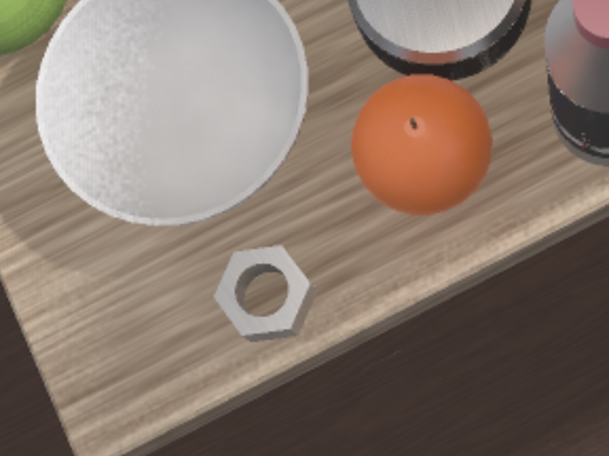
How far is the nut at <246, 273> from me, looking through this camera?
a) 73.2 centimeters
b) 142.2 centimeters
a
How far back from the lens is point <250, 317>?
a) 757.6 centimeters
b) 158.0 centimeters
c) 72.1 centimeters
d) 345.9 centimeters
c
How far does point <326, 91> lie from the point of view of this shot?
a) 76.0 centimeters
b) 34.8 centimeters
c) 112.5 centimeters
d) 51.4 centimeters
a
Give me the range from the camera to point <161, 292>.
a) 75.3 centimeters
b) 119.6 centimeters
a
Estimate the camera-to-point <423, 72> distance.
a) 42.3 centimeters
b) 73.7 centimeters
b
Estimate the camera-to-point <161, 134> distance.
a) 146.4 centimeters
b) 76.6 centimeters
b
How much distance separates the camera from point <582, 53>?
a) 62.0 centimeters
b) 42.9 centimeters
a
